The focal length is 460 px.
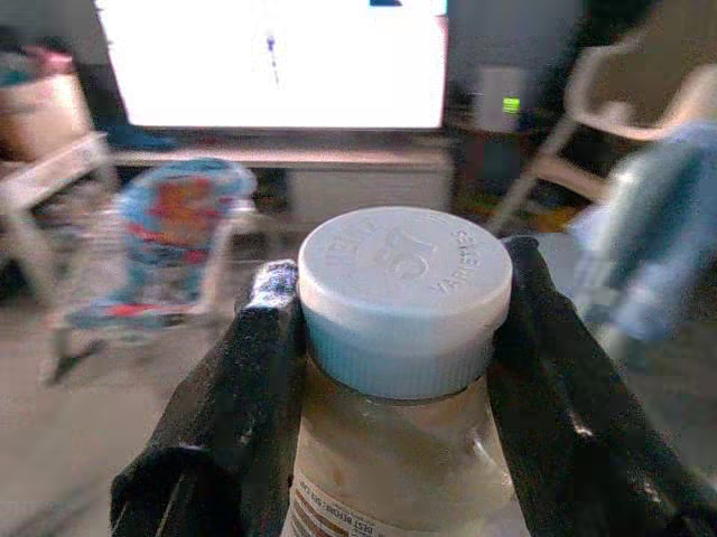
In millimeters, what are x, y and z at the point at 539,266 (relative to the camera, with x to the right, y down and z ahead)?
(34, 0, 84)

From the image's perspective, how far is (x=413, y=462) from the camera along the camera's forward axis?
81 millimetres

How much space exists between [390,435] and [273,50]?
5.445 feet

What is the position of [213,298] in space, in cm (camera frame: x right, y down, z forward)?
(-33.3, 7.5, 104.8)

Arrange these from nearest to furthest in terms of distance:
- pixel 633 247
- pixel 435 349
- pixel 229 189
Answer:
pixel 435 349, pixel 633 247, pixel 229 189

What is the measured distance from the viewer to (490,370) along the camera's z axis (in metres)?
0.085

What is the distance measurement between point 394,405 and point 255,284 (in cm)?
3.2

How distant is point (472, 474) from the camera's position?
0.084 meters

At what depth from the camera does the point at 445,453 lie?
8.2 cm

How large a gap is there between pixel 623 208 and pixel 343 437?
2.668 feet

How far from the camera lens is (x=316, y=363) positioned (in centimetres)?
8.1

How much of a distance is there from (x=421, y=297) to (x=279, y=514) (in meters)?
0.040

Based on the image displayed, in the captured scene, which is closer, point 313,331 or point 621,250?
point 313,331

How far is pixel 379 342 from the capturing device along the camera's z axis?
0.225ft

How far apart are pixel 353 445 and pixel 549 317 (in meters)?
0.042

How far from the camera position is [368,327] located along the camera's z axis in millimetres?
68

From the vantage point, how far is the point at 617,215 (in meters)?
0.762

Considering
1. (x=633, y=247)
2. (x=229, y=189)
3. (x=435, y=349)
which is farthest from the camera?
(x=229, y=189)

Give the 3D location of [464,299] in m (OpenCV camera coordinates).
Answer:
(0.016, 0.005, 0.068)

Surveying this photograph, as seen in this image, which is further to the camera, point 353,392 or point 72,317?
point 72,317

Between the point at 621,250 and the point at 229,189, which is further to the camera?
the point at 229,189

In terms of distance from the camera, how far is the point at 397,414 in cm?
8.0
